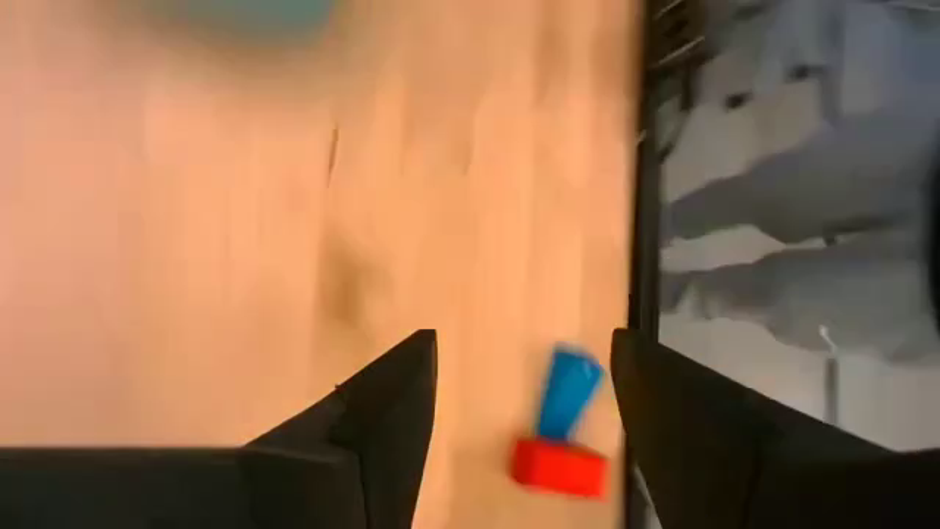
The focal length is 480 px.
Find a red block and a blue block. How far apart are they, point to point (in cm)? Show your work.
Red block: at (555, 468), depth ≈ 33.8 cm
Blue block: at (576, 372), depth ≈ 36.1 cm
Offset in the image plane ≈ 6.6 cm
Depth offset = 36.1 - 33.8 = 2.3 cm
Total distance = √(offset in the image plane² + depth offset²) = √(6.6² + 2.3²) = 7.0 cm
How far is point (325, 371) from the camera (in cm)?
29.1
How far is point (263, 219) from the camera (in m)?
0.285
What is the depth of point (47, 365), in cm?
23.5
